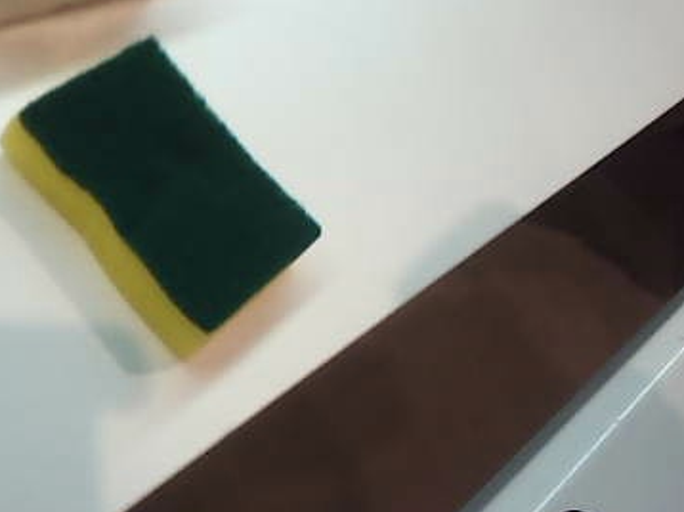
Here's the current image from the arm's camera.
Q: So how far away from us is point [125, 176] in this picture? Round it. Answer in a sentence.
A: In camera coordinates, point [125, 176] has a depth of 0.30 metres.
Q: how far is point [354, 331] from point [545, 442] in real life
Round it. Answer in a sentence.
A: The direct distance between point [545, 442] and point [354, 331] works out to 0.11 metres.
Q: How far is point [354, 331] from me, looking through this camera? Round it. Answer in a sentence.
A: From the lens, point [354, 331] is about 0.36 metres away.
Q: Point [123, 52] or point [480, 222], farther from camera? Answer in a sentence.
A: For point [123, 52] versus point [480, 222], the deeper object is point [480, 222].
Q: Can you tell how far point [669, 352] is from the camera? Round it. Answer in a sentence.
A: Along the camera's viewing axis, point [669, 352] is 0.47 metres out.
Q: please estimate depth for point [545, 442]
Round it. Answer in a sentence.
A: Point [545, 442] sits 0.41 metres from the camera.
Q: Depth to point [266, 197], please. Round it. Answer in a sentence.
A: Along the camera's viewing axis, point [266, 197] is 0.32 metres out.
